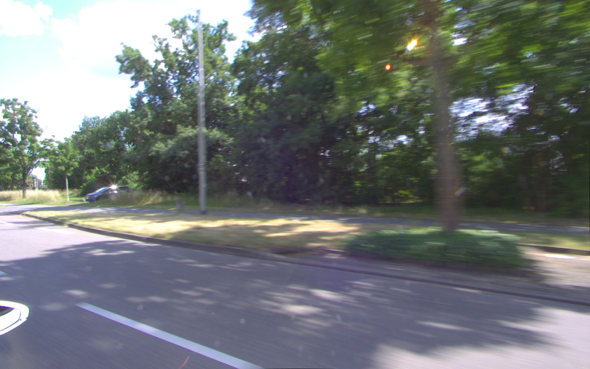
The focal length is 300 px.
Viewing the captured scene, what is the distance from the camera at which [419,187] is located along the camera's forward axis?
15.8 metres

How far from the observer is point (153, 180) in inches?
1137

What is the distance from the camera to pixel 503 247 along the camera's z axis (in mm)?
5747

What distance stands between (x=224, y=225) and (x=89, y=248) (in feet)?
13.4

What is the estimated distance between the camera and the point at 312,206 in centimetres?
1686

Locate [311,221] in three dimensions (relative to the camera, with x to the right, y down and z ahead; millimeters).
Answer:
(611, 1152, 11638)

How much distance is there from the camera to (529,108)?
1253 cm

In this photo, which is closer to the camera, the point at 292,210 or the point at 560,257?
the point at 560,257

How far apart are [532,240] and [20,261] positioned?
11870mm

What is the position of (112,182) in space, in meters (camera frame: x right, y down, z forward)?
(-29.59, -1.18, 48.96)

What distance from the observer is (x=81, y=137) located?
55389 millimetres

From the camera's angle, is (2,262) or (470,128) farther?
(470,128)

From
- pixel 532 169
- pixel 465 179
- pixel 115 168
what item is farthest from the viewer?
pixel 115 168

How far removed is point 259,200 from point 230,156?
17.9 ft

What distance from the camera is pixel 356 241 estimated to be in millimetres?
6831

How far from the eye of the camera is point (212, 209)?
18.0m

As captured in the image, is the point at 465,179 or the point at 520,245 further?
the point at 465,179

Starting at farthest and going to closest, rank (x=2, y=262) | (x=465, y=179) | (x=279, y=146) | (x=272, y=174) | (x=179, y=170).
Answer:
1. (x=179, y=170)
2. (x=272, y=174)
3. (x=279, y=146)
4. (x=465, y=179)
5. (x=2, y=262)

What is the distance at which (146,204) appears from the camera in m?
23.1

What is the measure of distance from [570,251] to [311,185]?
1246 cm

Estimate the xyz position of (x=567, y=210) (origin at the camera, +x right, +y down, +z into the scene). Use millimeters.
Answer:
(10004, 724, 11084)

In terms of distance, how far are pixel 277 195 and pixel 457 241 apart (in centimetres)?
1458

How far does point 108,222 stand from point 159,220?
6.68ft
